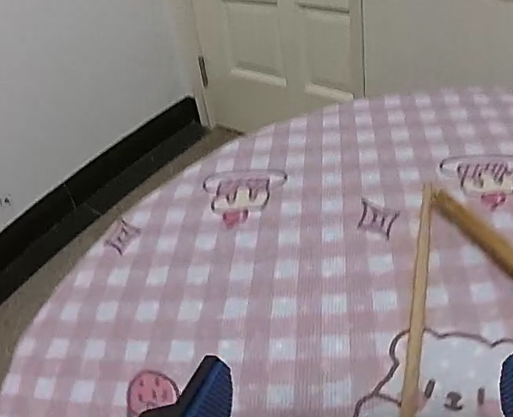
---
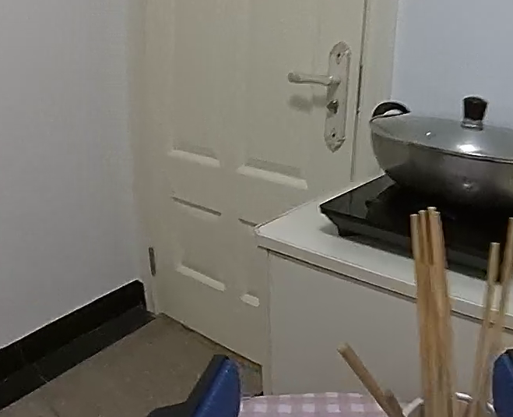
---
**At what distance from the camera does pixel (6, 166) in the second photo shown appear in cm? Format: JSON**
{"estimate_cm": 137.8}

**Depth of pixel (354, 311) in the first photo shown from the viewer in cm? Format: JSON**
{"estimate_cm": 21.8}

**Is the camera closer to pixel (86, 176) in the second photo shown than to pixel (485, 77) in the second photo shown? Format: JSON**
{"estimate": false}

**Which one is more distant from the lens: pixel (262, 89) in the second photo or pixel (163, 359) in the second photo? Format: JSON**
{"estimate": "pixel (163, 359) in the second photo"}

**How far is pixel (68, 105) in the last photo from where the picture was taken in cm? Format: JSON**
{"estimate_cm": 149.6}

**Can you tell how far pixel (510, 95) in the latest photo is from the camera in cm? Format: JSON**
{"estimate_cm": 83.5}

